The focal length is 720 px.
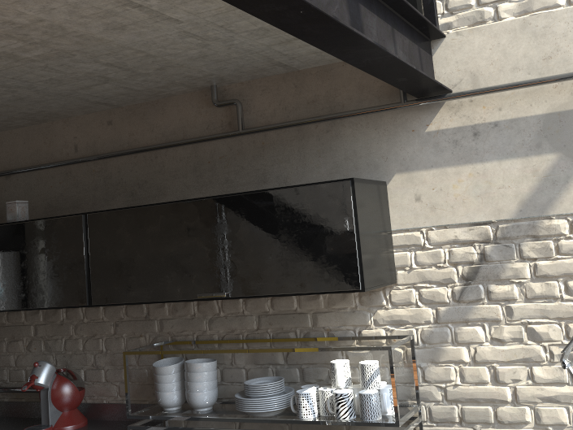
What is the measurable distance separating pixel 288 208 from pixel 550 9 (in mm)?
1266

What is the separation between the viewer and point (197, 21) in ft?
7.82

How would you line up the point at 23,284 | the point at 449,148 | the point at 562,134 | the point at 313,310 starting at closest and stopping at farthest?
the point at 562,134, the point at 449,148, the point at 313,310, the point at 23,284

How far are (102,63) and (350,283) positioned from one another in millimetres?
1286

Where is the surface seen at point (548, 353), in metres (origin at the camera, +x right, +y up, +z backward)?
(0.98, -0.52, -2.73)

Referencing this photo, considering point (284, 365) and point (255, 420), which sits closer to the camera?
point (255, 420)

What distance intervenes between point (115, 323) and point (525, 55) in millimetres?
2304

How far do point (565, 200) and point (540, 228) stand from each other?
137 millimetres

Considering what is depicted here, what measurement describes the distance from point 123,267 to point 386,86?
1374mm

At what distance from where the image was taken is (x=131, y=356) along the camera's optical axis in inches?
142

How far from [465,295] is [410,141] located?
0.65m

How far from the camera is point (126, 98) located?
346 centimetres

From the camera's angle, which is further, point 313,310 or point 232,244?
point 313,310

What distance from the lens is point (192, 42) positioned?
2.62 meters

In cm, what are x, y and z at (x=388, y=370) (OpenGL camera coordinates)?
(42, -63, -298)

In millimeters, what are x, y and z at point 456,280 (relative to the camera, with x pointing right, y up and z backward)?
(675, -260, -2882)

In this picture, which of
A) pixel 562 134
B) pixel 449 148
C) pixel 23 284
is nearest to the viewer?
pixel 562 134

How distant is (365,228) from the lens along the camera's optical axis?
8.93ft

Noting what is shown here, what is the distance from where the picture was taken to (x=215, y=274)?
9.62ft

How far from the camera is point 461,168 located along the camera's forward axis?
2.87 meters

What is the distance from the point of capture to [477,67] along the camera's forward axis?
9.29ft

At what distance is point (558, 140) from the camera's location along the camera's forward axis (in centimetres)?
270
